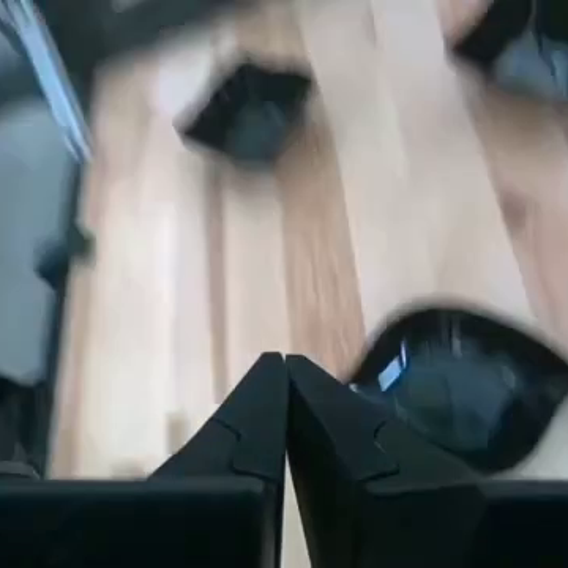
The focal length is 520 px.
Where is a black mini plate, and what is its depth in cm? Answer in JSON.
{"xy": [246, 119], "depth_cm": 38.3}
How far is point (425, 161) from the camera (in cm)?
34.3
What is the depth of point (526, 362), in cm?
25.0
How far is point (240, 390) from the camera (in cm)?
8.7
